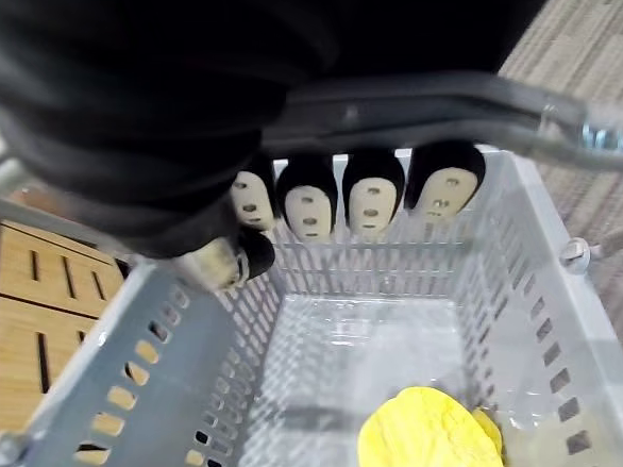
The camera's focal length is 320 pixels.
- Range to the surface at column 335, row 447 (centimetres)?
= 29.4
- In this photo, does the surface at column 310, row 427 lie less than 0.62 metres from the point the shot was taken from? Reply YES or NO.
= YES
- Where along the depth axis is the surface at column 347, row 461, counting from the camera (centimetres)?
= 28.5
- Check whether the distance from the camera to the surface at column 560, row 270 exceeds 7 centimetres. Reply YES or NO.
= YES
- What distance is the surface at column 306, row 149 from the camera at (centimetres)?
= 8.5
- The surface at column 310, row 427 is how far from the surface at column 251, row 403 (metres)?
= 0.069
